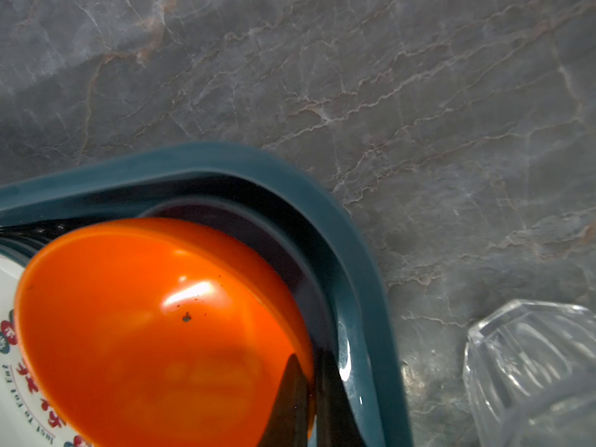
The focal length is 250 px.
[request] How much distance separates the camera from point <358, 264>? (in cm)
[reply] 6.1 centimetres.
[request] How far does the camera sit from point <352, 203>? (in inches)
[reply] Its depth is about 5.2 inches.
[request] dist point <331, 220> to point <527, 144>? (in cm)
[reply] roughly 10.6 centimetres
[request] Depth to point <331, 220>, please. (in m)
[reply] 0.061 metres or so.
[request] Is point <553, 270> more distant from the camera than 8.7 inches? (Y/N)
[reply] N
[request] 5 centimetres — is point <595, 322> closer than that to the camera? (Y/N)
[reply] N
